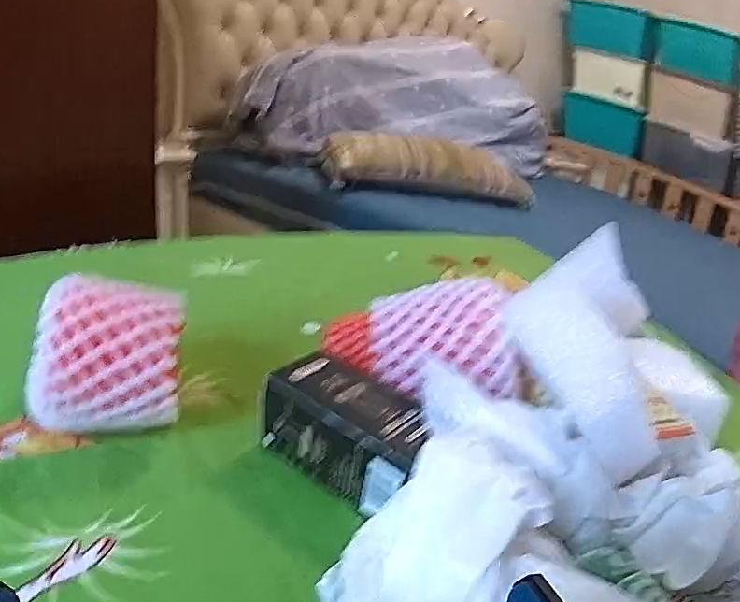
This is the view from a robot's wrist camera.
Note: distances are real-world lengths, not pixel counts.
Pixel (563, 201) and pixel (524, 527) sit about 1.831 m from each other.
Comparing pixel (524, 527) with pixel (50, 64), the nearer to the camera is pixel (524, 527).
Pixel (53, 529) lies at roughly 0.188 m from the camera.
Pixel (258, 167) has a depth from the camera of 1.741 m.
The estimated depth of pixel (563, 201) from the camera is 1.839 m.
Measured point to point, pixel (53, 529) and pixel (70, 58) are 0.708 m apart.
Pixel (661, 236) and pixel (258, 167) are 1.265 m apart.
